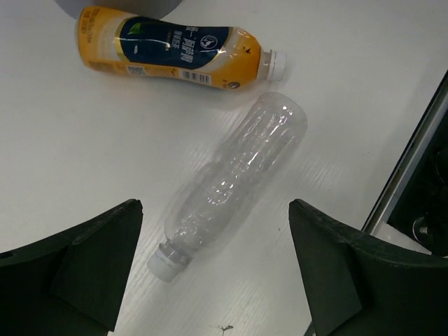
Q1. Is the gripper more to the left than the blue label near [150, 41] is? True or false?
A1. false

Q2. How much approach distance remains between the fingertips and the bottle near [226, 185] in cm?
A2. 9.9 cm

